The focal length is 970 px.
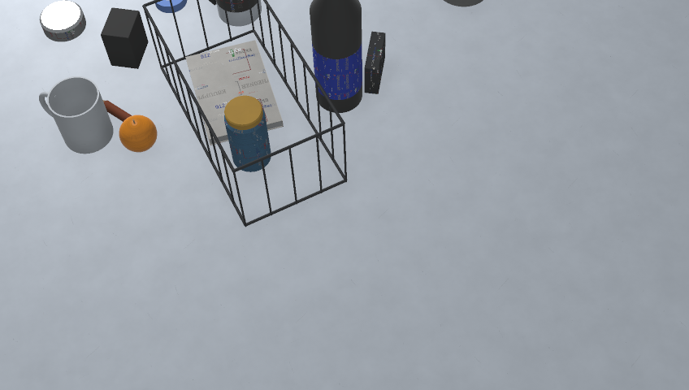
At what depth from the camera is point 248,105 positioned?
1.640m

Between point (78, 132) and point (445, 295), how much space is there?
2.316ft

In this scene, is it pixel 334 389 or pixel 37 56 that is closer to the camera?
pixel 334 389

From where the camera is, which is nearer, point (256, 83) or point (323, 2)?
point (323, 2)

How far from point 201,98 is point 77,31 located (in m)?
0.311

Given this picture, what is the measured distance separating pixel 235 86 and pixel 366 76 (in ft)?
0.819

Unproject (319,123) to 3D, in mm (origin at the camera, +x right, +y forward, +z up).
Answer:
(-44, 1725, 127)

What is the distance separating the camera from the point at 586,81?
1.831 m

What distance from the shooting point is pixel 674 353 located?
60.60 inches

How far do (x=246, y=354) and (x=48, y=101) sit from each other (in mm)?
571

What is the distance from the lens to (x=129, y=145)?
5.672 ft

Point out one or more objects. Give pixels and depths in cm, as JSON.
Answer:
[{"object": "mug", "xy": [75, 101], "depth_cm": 177.6}]

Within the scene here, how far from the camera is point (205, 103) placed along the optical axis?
1.800 meters

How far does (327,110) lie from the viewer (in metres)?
1.808

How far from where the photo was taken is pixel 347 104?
1.788 metres

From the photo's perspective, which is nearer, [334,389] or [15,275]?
[334,389]

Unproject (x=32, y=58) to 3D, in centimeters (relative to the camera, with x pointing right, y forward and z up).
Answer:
(-61.2, 189.4, 26.8)

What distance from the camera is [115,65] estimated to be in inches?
73.82
